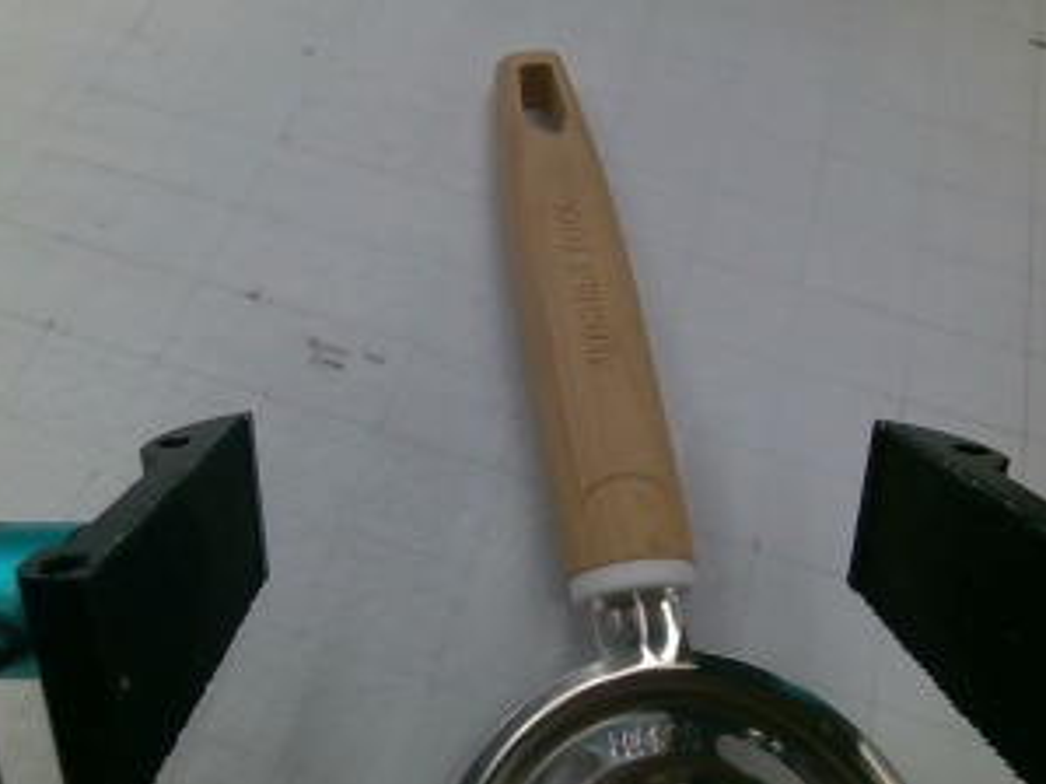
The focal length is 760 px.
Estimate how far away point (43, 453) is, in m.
0.140
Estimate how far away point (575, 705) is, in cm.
11.6
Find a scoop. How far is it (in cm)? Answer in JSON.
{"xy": [669, 743], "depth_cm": 11.7}
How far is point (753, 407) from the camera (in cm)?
14.9
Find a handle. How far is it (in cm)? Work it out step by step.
Location: (589, 355)
Opposite edges: (522, 335), (642, 311)
Span in pixels = √((642 - 522)² + (335 - 311)²) = 122 px
Real span ≈ 2.2 cm
Distance = focal length × real span / span in pixels = 760 × 2.2 / 122 = 13.7 cm
